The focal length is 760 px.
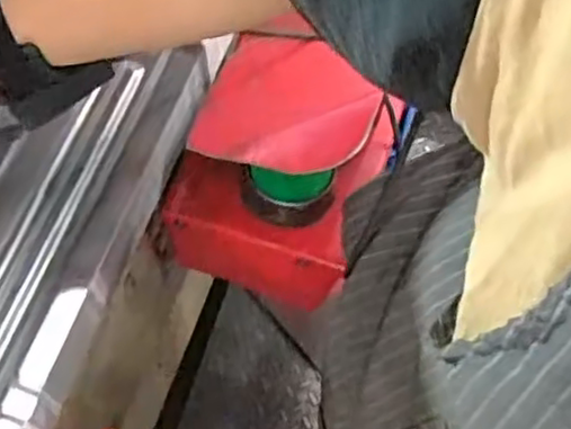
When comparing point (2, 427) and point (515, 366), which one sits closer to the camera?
point (515, 366)

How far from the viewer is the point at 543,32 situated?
218 mm

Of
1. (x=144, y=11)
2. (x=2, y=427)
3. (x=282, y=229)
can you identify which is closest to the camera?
(x=144, y=11)

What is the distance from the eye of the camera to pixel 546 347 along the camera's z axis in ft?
0.762

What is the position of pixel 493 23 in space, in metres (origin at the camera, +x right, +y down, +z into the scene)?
(0.064, -0.059, 0.234)

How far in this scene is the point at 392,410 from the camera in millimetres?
435

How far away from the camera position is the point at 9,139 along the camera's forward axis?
1.697 feet

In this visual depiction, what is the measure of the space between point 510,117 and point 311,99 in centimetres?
31.2

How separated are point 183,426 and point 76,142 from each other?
0.799 meters

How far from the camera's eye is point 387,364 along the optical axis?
0.433 metres

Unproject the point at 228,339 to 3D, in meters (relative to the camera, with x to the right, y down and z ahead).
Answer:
(-0.099, 0.216, 1.314)

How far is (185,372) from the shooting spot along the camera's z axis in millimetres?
1281

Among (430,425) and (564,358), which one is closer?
(564,358)

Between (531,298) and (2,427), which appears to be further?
(2,427)

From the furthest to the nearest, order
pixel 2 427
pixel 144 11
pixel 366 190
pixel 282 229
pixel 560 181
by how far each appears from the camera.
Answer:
pixel 282 229 > pixel 366 190 > pixel 2 427 > pixel 144 11 > pixel 560 181

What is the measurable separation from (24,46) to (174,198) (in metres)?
0.203

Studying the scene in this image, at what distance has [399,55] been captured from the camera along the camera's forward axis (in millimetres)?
278

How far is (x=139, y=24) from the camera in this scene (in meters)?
0.402

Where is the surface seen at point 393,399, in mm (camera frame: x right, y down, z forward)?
(61, 104, 433)

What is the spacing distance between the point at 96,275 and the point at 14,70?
0.136m

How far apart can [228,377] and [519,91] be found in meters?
1.116

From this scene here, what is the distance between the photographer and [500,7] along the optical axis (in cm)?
22.9

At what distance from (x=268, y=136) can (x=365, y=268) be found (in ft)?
0.409
